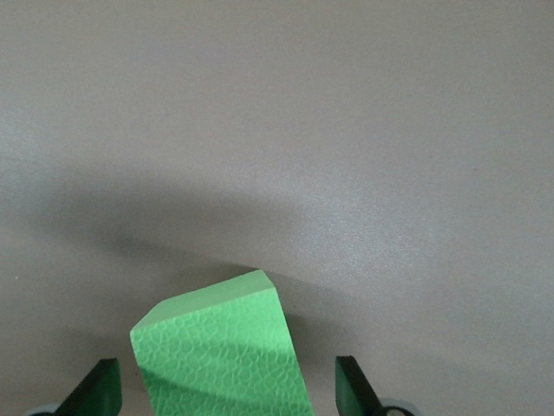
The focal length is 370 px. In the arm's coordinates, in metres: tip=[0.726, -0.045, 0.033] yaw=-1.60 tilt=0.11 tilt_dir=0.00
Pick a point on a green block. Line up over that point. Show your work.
Green block: pixel (223, 374)
Spot straight below the gripper: (229, 362)
Gap right in the image ≈ -0.001 m
Gap up in the image ≈ 0.005 m (measured in the arm's xy plane; from this camera angle, the point appears below the landing spot)
Image right, in the arm's axes = (cos(yaw), sin(yaw)) = (cos(-1.60), sin(-1.60)) = (-0.029, -1.000)
Image up, in the arm's axes = (-sin(yaw), cos(yaw)) = (1.000, -0.029)
Move = gap right × image right + gap up × image up = -0.001 × (-0.029, -1.000) + 0.005 × (1.000, -0.029) = (0.005, 0.001) m
Goal = tip + move = (0.726, -0.045) + (0.005, 0.001) = (0.731, -0.044) m
Distance to move = √(0.005² + 0.001²) = 0.005 m
Lined up to begin with (within 0.02 m)? 0.005 < 0.02, so yes
